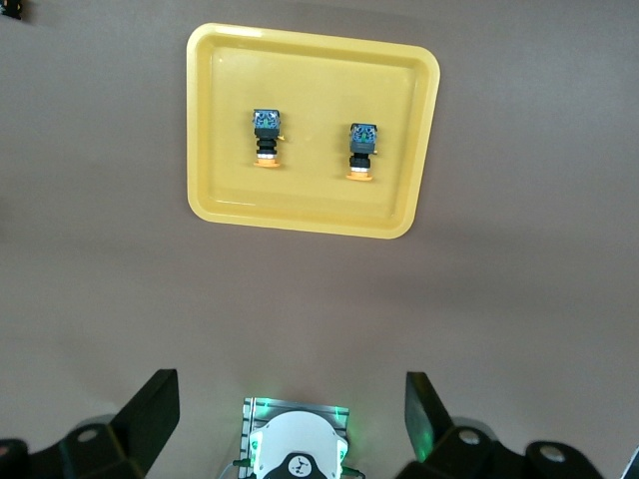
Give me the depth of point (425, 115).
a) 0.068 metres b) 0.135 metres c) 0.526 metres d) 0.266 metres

c) 0.526 metres

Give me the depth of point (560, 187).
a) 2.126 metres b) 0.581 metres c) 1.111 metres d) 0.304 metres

b) 0.581 metres

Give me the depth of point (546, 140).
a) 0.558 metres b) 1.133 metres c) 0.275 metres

a) 0.558 metres

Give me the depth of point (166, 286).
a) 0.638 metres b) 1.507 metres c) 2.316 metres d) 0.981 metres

a) 0.638 metres

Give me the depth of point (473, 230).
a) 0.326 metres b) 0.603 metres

b) 0.603 metres

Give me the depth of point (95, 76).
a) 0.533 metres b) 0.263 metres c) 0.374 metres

a) 0.533 metres

